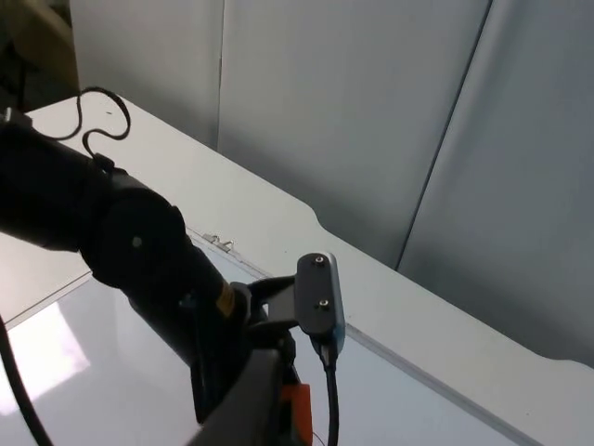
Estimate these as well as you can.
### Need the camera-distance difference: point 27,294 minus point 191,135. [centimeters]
-39 cm.

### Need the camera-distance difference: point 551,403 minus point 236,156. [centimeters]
-34 cm.

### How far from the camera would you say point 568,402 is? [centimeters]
65 cm.

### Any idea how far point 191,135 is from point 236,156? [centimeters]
11 cm.

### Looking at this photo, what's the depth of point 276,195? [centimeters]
88 cm.

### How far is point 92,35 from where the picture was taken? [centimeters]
109 cm.

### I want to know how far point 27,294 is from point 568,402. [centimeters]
63 cm.

